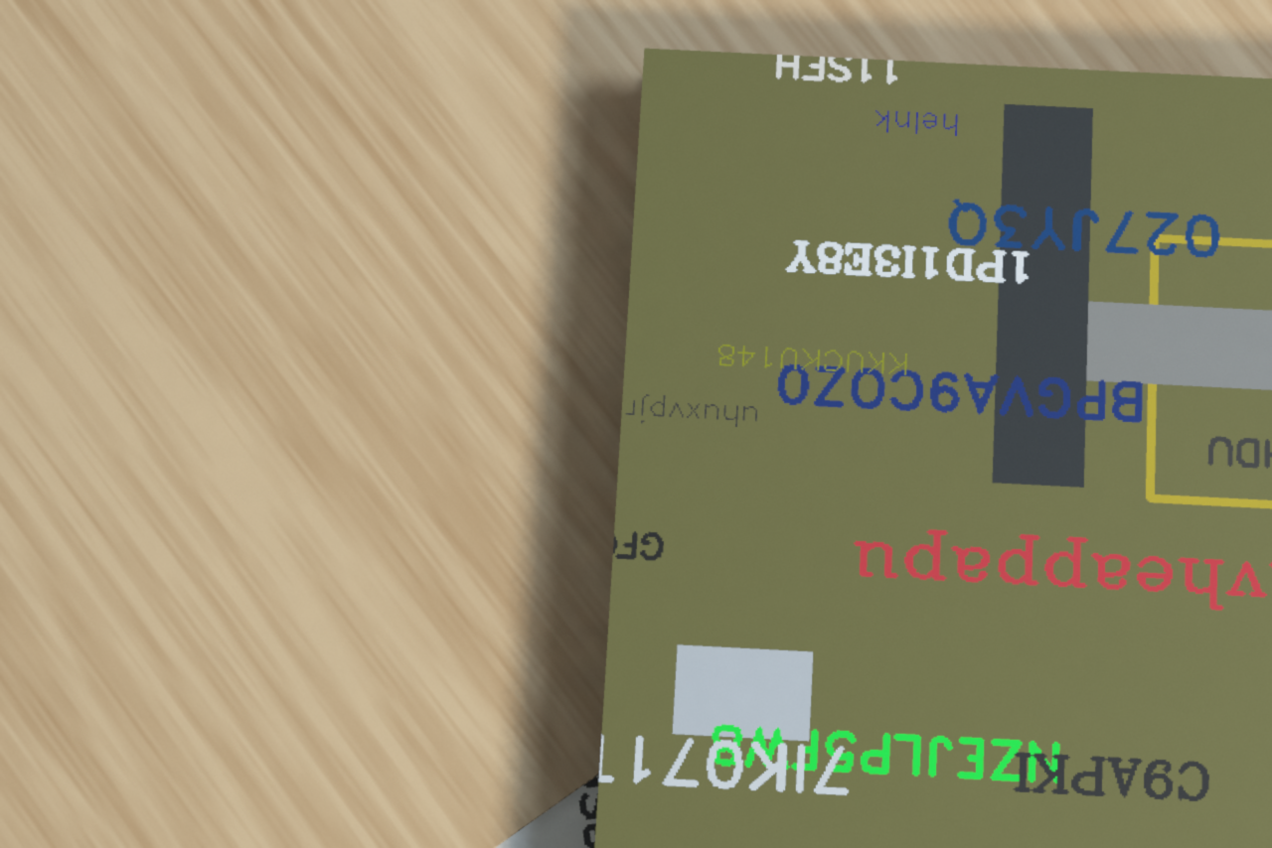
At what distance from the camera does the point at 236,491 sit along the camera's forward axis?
0.767 meters

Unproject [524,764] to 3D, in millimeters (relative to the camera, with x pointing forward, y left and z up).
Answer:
(750, 18, -56)

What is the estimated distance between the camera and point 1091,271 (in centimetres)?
76.7

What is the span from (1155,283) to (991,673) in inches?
2.94

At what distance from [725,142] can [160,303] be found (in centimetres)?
10.1

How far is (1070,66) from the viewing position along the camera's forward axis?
0.794 meters

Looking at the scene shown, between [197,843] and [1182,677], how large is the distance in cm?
16.3

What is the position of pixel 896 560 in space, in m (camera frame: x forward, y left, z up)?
(0.749, -0.043, -0.022)

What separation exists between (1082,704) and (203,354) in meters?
0.161

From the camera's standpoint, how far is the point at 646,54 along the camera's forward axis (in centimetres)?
78.2

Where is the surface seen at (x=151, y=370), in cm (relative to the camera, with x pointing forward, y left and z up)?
(77.5, 8.2, 0.9)

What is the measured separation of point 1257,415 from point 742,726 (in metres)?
0.101

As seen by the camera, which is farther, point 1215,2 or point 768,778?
point 1215,2

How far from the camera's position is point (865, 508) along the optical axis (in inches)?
29.62

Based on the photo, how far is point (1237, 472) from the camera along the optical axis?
754 millimetres

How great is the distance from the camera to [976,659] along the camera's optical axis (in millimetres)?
743

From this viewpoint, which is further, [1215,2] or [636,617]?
[1215,2]

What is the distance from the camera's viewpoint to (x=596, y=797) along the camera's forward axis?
749mm

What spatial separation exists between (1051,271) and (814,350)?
1.68 inches

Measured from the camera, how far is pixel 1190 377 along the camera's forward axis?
2.494ft
